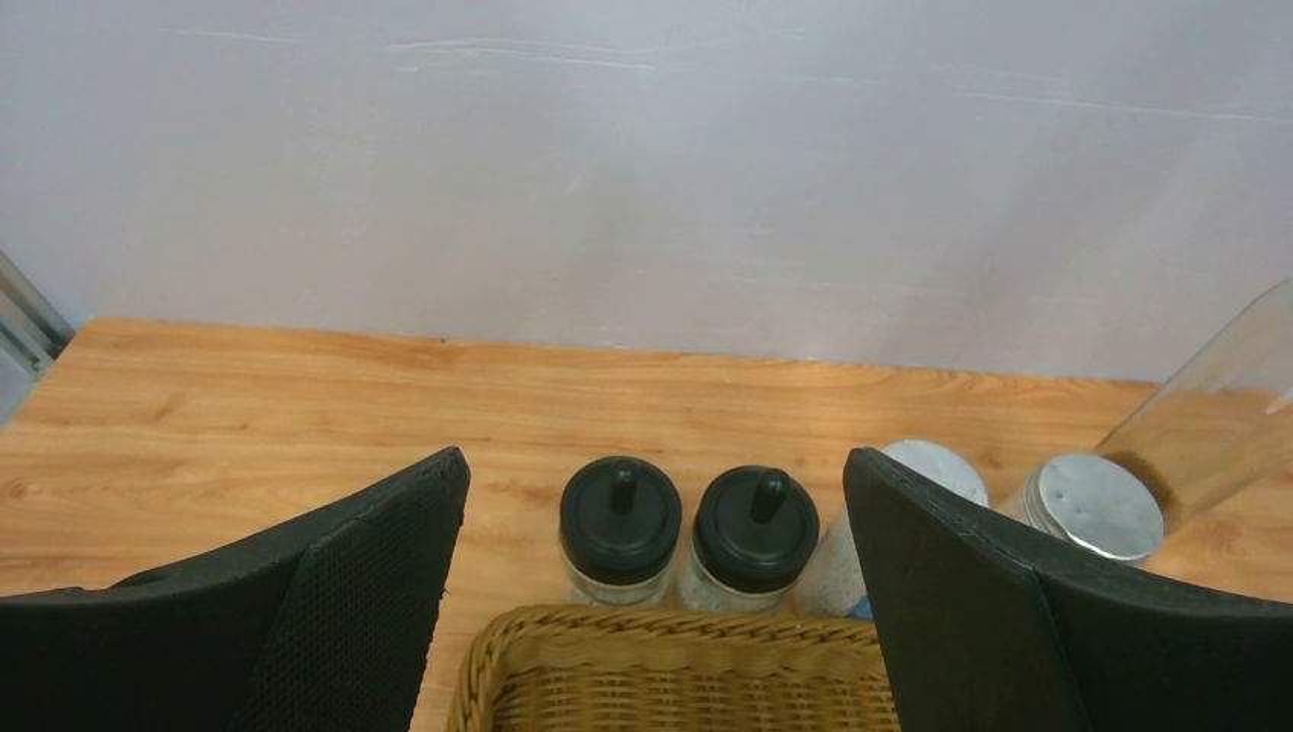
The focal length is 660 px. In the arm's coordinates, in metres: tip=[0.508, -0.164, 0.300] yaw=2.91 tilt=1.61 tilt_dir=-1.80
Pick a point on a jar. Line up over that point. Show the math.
Jar: at (1084, 502)
Going straight down, the gripper lands: below the image
Error right in the image ≈ 0.209 m
Error up in the image ≈ 0.076 m
Image right, in the arm's axes = (cos(yaw), sin(yaw)) = (cos(2.91), sin(2.91)) = (-0.973, 0.230)
Image up, in the arm's axes = (-sin(yaw), cos(yaw)) = (-0.230, -0.973)
Move = error right × image right + error up × image up = 0.209 × (-0.973, 0.230) + 0.076 × (-0.230, -0.973) = (-0.221, -0.026) m
Target = tip + move = (0.508, -0.164) + (-0.221, -0.026) = (0.287, -0.190) m
Distance to move = √((-0.221)² + (-0.026)²) = 0.223 m
Lined up before the move (within 0.02 m)? 0.223 ≥ 0.02, so no
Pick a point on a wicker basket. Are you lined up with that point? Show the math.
Wicker basket: at (572, 667)
Going straight down, the gripper lands: below the image
Error right in the image ≈ -0.028 m
Error up in the image ≈ 0.040 m
Image right, in the arm's axes = (cos(yaw), sin(yaw)) = (cos(2.91), sin(2.91)) = (-0.973, 0.230)
Image up, in the arm's axes = (-sin(yaw), cos(yaw)) = (-0.230, -0.973)
Move = error right × image right + error up × image up = -0.028 × (-0.973, 0.230) + 0.040 × (-0.230, -0.973) = (0.018, -0.045) m
Target = tip + move = (0.508, -0.164) + (0.018, -0.045) = (0.526, -0.209) m
Distance to move = √(0.018² + (-0.045)²) = 0.048 m
Lined up (within 0.02 m)? 0.048 ≥ 0.02, so no
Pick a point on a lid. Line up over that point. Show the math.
Lid: at (757, 517)
Going straight down, the gripper lands: below the image
Error right in the image ≈ 0.060 m
Error up in the image ≈ 0.079 m
Image right, in the arm's axes = (cos(yaw), sin(yaw)) = (cos(2.91), sin(2.91)) = (-0.973, 0.230)
Image up, in the arm's axes = (-sin(yaw), cos(yaw)) = (-0.230, -0.973)
Move = error right × image right + error up × image up = 0.060 × (-0.973, 0.230) + 0.079 × (-0.230, -0.973) = (-0.077, -0.063) m
Target = tip + move = (0.508, -0.164) + (-0.077, -0.063) = (0.431, -0.227) m
Distance to move = √((-0.077)² + (-0.063)²) = 0.099 m
Lined up before the move (within 0.02 m)? 0.099 ≥ 0.02, so no
